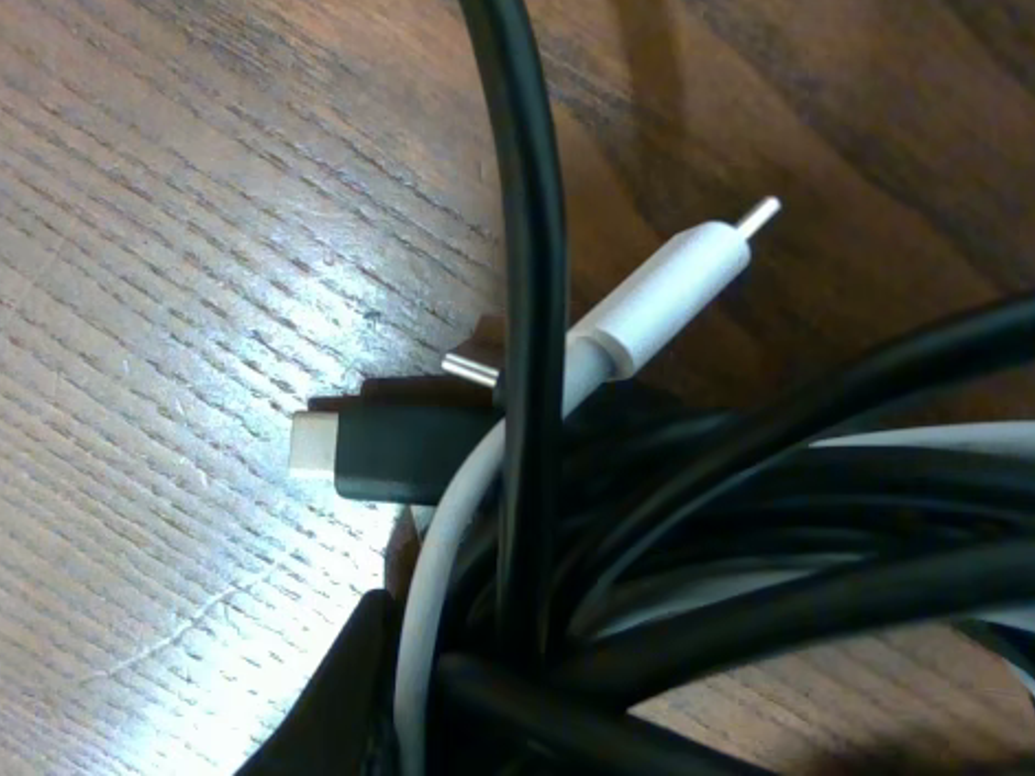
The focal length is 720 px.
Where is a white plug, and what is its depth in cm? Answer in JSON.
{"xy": [636, 322], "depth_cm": 7.1}
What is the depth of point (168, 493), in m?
0.098
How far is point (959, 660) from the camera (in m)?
0.088
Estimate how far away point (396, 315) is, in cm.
8.4
